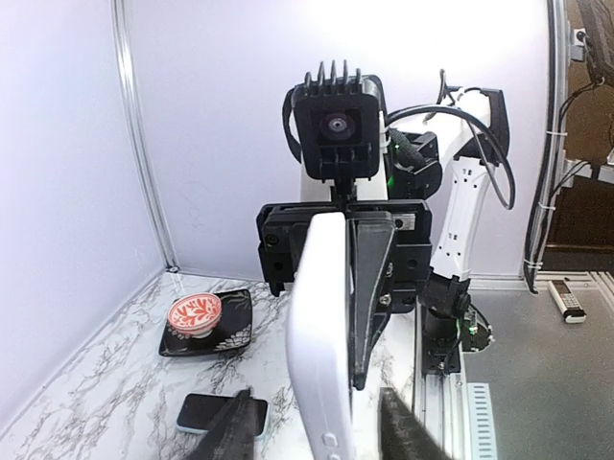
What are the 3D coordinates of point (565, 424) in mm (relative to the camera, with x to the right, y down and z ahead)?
(391, 291, 337)

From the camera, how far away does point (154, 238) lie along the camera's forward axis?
90.1cm

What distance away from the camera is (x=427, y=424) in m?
0.068

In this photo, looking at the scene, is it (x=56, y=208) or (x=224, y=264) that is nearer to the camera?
(x=56, y=208)

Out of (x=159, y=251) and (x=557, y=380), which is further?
(x=159, y=251)

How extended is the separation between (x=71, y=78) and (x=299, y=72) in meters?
0.548

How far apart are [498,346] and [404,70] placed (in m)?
0.565

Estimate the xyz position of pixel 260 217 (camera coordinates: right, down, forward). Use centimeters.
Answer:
(-3.2, -1.2, 19.3)

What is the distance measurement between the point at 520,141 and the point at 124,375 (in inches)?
36.81

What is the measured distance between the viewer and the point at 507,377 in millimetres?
451

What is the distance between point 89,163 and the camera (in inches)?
25.64

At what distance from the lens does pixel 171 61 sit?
0.689 m

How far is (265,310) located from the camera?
0.699 meters

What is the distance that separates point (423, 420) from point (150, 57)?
0.935 meters

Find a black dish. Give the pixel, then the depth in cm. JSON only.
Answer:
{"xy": [240, 317], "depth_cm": 65.7}

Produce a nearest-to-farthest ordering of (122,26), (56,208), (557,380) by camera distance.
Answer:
(557,380) < (56,208) < (122,26)

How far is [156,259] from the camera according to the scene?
906 mm

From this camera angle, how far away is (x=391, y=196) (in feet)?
0.903
